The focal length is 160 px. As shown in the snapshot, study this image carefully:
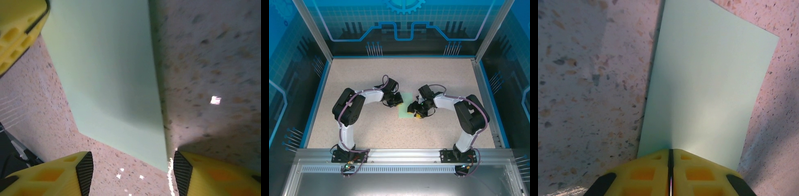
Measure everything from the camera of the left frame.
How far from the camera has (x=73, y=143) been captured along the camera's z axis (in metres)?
0.19

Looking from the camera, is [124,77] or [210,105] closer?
[210,105]

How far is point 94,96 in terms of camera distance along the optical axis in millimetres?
116

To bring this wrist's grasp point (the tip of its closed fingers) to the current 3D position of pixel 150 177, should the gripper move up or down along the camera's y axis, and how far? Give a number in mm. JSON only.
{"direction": "down", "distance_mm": 26}

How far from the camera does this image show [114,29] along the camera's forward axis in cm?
7.7

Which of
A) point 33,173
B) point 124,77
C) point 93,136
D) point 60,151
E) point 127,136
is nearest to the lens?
point 33,173

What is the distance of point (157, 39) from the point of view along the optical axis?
6.7cm

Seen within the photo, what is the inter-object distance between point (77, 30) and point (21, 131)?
38.7cm

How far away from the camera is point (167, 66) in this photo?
70 millimetres

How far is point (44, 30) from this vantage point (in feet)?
0.37

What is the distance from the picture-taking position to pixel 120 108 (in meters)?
0.10

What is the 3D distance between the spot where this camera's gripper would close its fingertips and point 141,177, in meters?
0.05

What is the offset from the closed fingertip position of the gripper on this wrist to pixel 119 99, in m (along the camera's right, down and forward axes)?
(-0.009, -0.035, 0.008)

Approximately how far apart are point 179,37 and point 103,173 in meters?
0.17

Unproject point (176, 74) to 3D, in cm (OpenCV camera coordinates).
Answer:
(2.0, -1.1, 7.0)

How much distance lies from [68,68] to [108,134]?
2.39 inches

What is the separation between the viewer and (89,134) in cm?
15.3

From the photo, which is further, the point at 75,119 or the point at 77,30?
the point at 75,119

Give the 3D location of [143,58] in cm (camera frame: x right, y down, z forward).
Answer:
(0.6, -1.9, 7.6)

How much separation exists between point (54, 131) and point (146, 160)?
0.16 metres

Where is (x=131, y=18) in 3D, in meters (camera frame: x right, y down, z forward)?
(0.000, -0.036, 0.069)

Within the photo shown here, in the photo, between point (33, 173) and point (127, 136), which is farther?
point (127, 136)

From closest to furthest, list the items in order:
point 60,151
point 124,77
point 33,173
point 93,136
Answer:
point 33,173 < point 124,77 < point 93,136 < point 60,151

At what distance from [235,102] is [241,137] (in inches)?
0.63

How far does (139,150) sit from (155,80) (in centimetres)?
5.9

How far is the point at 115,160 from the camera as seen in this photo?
0.15 meters

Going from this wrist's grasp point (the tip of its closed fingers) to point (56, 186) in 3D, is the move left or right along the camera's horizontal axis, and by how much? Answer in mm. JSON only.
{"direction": "left", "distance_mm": 28}
